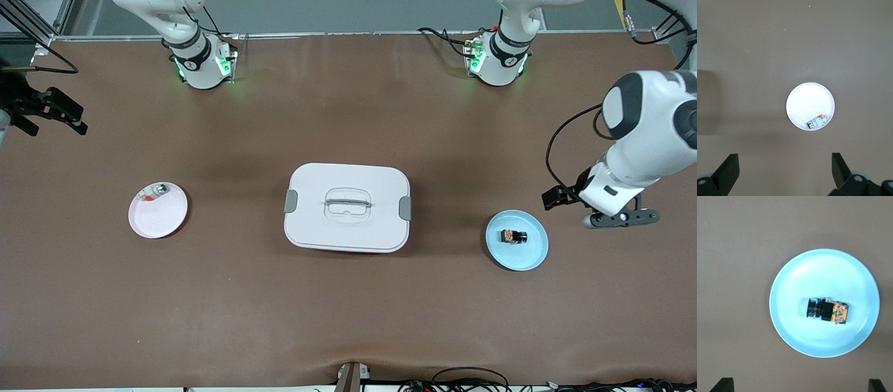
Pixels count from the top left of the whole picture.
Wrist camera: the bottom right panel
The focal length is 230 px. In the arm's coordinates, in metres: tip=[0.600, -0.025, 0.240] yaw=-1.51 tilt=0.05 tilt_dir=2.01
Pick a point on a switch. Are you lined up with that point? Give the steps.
Switch: pixel (829, 311)
Going straight down, the gripper lands at: (815, 325)
Error right in the image ≈ 0.024 m
Error up in the image ≈ 0.030 m
Image right, in the arm's axes = (cos(yaw), sin(yaw)) = (cos(-1.51), sin(-1.51)) = (0.061, -0.998)
Image up, in the arm's axes = (-sin(yaw), cos(yaw)) = (0.998, 0.061)
Move = error right * image right + error up * image up = 0.024 * (0.061, -0.998) + 0.030 * (0.998, 0.061) = (0.031, -0.022) m
Target = tip + move = (0.600, -0.025) + (0.031, -0.022) = (0.631, -0.047) m
Distance to move = sqrt(0.031^2 + (-0.022)^2) = 0.038 m
Lined up (within 0.02 m)? 0.038 >= 0.02, so no
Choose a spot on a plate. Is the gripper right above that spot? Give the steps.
Plate: pixel (801, 284)
Going straight down, the gripper lands at: (815, 325)
Error right in the image ≈ -0.024 m
Error up in the image ≈ 0.074 m
Image right, in the arm's axes = (cos(yaw), sin(yaw)) = (cos(-1.51), sin(-1.51)) = (0.061, -0.998)
Image up, in the arm's axes = (-sin(yaw), cos(yaw)) = (0.998, 0.061)
Move = error right * image right + error up * image up = -0.024 * (0.061, -0.998) + 0.074 * (0.998, 0.061) = (0.072, 0.028) m
Target = tip + move = (0.600, -0.025) + (0.072, 0.028) = (0.672, 0.003) m
Distance to move = sqrt(0.072^2 + 0.028^2) = 0.077 m
Lined up (within 0.02 m)? 0.077 >= 0.02, so no
